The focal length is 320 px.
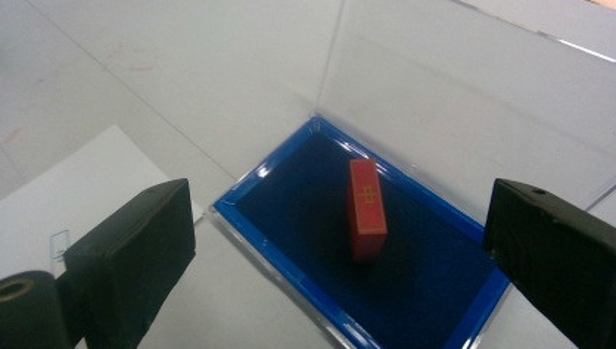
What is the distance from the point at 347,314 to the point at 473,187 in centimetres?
10.4

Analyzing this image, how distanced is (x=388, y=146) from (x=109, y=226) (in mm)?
165

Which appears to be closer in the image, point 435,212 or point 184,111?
point 435,212

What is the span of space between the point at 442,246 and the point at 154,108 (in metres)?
0.212

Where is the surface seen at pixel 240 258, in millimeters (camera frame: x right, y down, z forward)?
(-36, 45, 171)

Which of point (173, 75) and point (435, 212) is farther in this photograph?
point (173, 75)

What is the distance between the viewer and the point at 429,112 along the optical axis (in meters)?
0.213

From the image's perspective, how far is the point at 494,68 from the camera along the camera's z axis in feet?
0.752

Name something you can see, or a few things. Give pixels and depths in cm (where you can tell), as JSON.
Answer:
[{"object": "red block", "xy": [367, 209], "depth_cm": 11.7}, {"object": "clear lid", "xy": [469, 92]}]

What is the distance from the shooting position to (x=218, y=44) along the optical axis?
26.5cm

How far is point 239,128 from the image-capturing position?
218mm

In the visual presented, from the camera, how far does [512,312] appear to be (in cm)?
14.9

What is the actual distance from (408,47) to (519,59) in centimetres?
7.9

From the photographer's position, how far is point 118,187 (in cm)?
19.9

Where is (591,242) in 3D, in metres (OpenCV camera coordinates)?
(0.057, 0.014, 0.063)

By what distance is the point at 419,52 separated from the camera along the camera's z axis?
243 millimetres

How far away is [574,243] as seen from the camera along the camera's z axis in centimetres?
6.7

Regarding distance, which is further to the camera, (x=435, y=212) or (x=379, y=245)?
(x=435, y=212)
